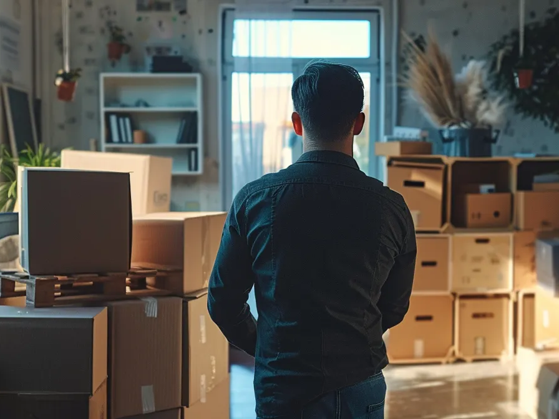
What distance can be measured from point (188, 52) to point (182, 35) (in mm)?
126

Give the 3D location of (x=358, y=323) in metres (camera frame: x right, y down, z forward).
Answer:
(0.15, 0.21, 1.49)

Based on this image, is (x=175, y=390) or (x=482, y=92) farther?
(x=482, y=92)

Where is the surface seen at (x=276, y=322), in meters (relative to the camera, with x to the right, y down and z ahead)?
(-0.01, 0.21, 1.50)

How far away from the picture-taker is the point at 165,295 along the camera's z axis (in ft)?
9.04

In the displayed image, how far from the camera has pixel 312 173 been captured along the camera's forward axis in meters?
1.48

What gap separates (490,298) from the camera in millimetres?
5156

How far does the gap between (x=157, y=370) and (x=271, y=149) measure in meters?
3.41

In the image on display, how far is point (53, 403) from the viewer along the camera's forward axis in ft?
7.76

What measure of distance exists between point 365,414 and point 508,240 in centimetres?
383

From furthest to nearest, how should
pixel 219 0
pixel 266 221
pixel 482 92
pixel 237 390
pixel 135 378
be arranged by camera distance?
pixel 219 0, pixel 482 92, pixel 237 390, pixel 135 378, pixel 266 221

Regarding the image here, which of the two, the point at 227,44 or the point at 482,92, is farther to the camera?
the point at 227,44

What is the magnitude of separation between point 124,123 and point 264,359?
183 inches

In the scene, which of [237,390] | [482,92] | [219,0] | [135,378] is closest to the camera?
[135,378]

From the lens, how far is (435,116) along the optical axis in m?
5.28

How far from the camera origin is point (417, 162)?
17.0 ft

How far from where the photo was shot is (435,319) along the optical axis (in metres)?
5.08

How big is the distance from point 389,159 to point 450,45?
1.48 meters

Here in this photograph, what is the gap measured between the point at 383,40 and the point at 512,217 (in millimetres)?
1745

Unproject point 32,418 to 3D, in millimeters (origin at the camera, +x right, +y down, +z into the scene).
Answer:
(-706, 597, 2363)

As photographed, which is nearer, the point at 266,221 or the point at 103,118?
the point at 266,221

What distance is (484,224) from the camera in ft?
17.2

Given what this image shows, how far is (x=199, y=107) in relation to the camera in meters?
5.94
